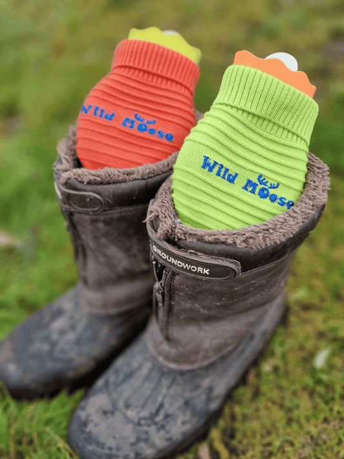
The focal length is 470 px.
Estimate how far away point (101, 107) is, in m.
0.450
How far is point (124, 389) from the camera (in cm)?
52.4
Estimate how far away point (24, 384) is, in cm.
56.1
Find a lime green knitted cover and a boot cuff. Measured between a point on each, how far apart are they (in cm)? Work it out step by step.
Lime green knitted cover: at (245, 153), depth ≈ 38.5 cm
Boot cuff: at (252, 232), depth ≈ 37.1 cm
Gap in the image plane ≈ 6.4 cm
Depth gap = 38.5 - 37.1 = 1.4 cm
Distance = sqrt(gap in the image plane^2 + depth gap^2) = sqrt(6.4^2 + 1.4^2) = 6.6 cm
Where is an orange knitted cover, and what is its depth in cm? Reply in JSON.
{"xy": [137, 108], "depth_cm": 44.8}
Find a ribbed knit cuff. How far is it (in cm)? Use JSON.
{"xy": [268, 100], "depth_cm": 36.9}
